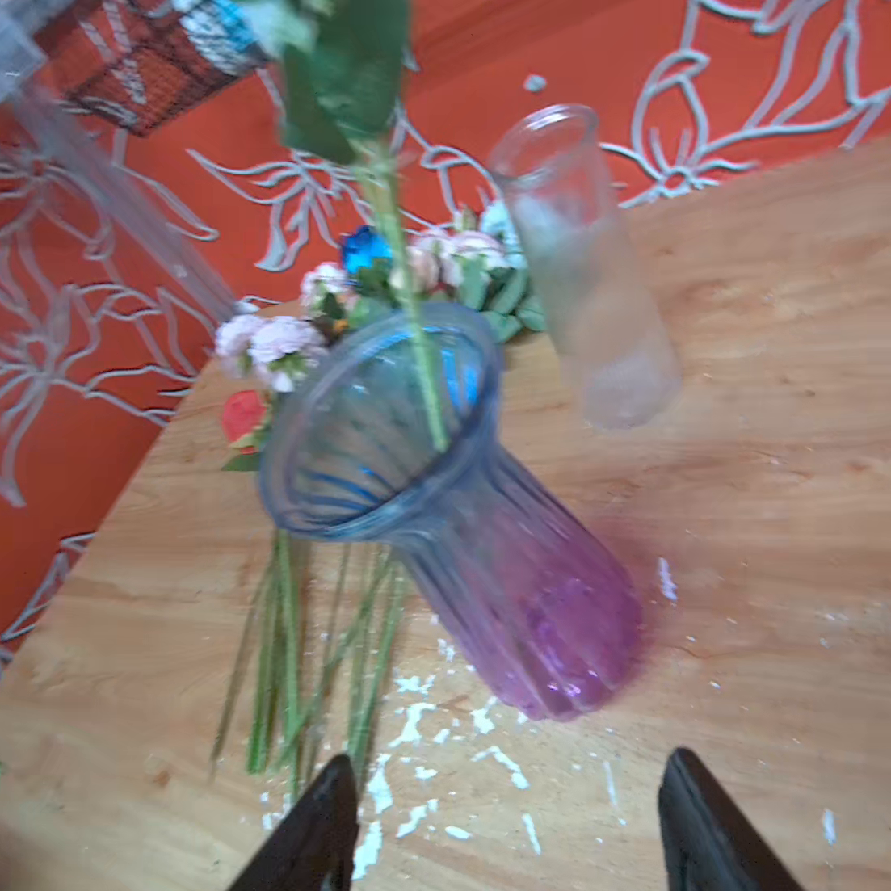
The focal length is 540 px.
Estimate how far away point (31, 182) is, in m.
0.704
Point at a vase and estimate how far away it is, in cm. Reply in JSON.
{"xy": [527, 590], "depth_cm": 24.5}
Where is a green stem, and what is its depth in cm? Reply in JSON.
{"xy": [377, 169], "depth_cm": 18.1}
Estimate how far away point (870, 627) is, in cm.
28.7
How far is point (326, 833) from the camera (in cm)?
7.7
